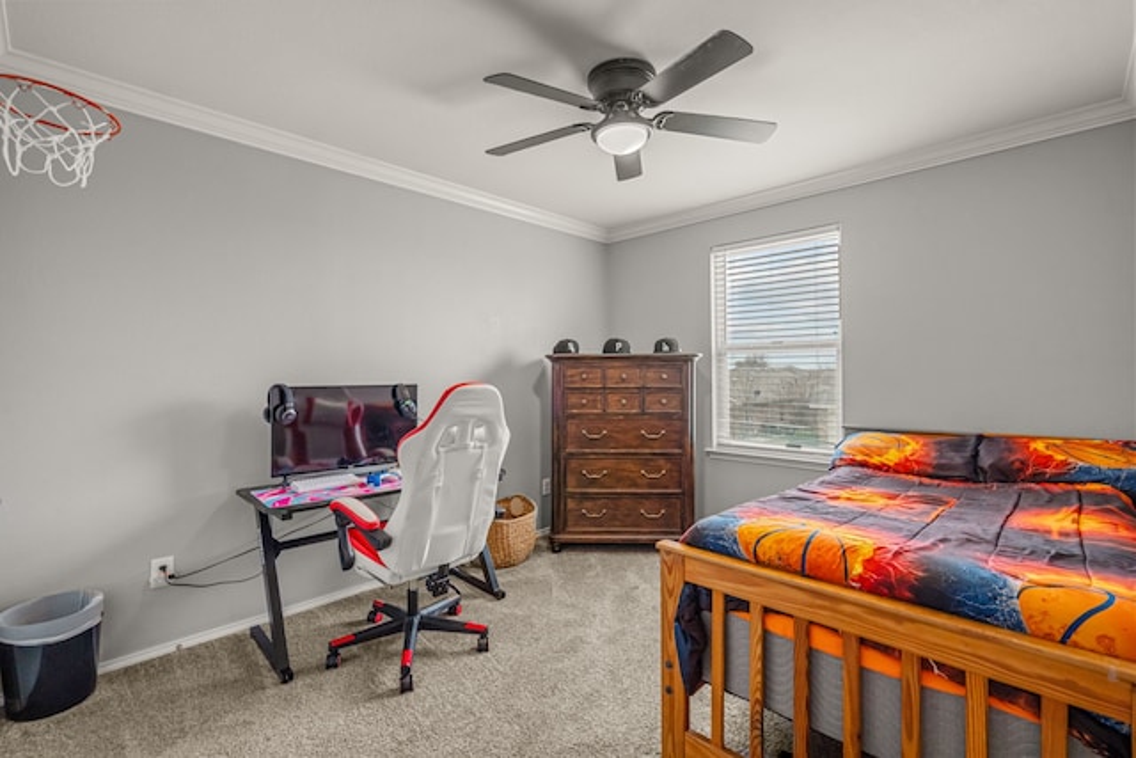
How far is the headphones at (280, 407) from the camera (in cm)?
254.9
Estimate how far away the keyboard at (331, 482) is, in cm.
267.4
